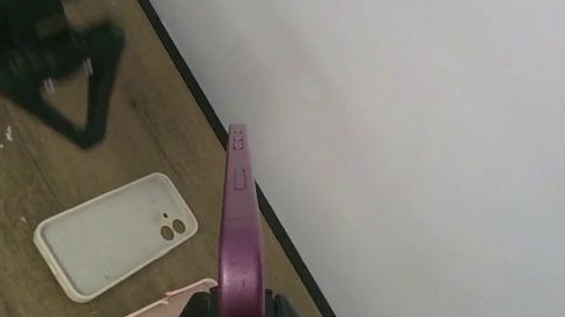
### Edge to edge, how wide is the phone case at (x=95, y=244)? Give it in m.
0.075 metres

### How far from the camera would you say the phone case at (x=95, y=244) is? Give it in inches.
15.5 inches

